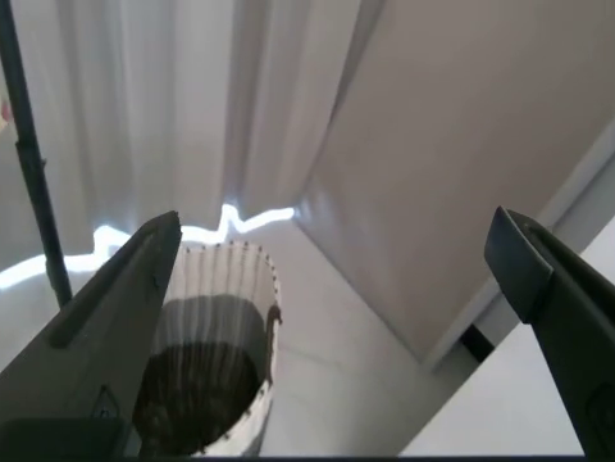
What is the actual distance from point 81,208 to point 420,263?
41.92 inches

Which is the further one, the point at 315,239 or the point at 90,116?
the point at 315,239

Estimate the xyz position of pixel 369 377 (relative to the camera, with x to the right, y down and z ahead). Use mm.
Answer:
(205, 481, 1355)

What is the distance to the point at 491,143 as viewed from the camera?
1.11 metres

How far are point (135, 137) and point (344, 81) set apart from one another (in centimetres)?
72.0

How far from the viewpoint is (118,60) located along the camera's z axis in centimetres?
97.8

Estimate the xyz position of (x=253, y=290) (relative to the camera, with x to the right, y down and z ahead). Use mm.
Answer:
(-131, 144, 1004)

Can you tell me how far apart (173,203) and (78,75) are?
1.588 ft

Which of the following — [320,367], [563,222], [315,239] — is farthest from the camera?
[315,239]

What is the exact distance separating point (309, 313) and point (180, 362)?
518 millimetres

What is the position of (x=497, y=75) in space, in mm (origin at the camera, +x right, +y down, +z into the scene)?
(493, -403, 1063)

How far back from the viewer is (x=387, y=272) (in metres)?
1.47

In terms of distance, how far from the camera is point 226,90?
1174 mm

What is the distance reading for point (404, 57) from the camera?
4.128 feet

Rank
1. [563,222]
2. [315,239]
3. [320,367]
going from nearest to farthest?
[563,222]
[320,367]
[315,239]

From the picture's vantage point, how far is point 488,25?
105.9cm

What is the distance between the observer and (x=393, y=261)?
4.718 ft

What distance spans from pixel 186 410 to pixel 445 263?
85.8cm

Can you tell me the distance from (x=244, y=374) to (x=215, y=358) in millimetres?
86

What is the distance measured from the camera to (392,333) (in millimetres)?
1517

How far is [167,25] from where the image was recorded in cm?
96.9

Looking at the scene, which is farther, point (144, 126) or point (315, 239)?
point (315, 239)

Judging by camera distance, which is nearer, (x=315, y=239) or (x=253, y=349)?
(x=253, y=349)
